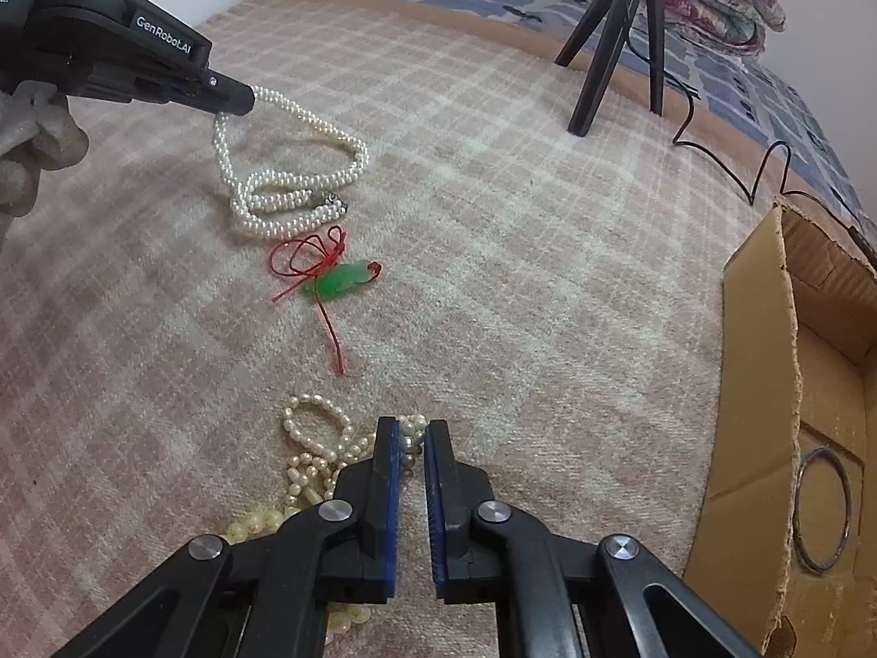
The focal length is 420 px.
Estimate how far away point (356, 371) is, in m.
0.16
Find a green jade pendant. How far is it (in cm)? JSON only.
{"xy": [342, 278], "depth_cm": 18.5}
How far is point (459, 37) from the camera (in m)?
0.36
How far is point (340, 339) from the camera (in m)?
0.17
